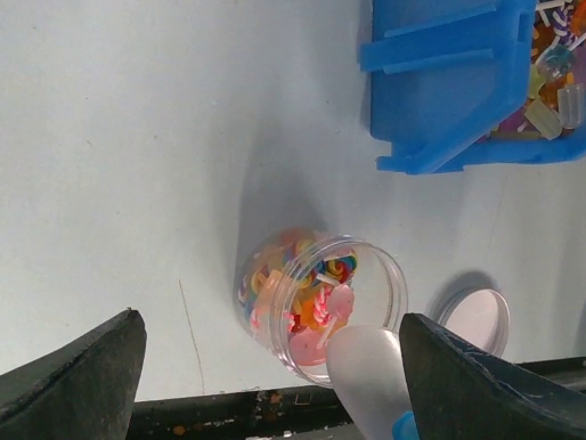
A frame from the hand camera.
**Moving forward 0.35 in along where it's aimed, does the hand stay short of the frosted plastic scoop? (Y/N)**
Y

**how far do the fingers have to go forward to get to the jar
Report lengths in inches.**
~3.7 in

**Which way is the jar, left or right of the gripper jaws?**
right

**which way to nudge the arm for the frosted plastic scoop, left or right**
right

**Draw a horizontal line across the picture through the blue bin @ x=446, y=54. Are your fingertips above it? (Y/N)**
N

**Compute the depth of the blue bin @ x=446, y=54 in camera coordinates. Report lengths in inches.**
~9.3 in

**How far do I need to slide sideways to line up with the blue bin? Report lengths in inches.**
3.4 in to the right

